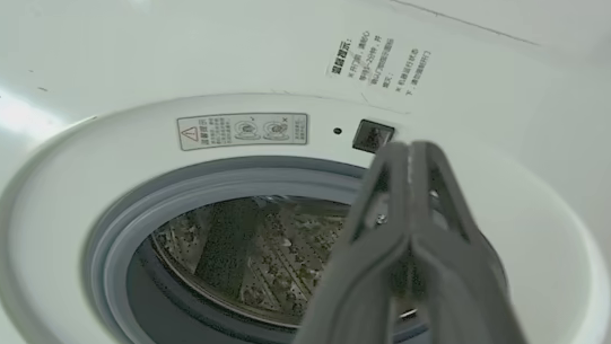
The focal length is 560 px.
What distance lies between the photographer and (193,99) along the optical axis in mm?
348

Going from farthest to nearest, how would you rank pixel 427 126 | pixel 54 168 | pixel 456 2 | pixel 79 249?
1. pixel 79 249
2. pixel 54 168
3. pixel 427 126
4. pixel 456 2

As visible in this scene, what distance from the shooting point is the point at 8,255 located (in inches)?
18.47

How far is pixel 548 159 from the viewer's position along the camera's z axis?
0.322 metres

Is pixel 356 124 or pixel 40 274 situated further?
pixel 40 274

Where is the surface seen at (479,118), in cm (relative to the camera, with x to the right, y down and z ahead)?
(9.9, -3.0, 30.9)

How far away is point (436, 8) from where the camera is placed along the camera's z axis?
0.277 meters

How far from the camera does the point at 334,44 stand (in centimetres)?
28.9

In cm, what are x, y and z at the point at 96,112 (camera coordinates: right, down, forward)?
(-11.7, -3.5, 34.2)

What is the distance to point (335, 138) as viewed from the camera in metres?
0.358

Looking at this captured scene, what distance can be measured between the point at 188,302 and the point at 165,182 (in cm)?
24.9

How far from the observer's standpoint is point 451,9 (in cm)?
28.0

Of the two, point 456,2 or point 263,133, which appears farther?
point 263,133

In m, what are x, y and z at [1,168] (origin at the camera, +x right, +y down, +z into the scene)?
(-0.188, -0.004, 0.386)

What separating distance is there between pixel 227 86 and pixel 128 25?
2.26 inches

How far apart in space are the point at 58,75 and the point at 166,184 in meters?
0.105

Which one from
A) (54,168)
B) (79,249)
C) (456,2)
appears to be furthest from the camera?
(79,249)

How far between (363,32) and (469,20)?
0.181 feet

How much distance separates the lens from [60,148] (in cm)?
38.0

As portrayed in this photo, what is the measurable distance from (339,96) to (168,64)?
0.092 meters

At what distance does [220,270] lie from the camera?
2.373 feet

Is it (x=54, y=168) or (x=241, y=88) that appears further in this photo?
(x=54, y=168)

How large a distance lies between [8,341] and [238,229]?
34.9 centimetres
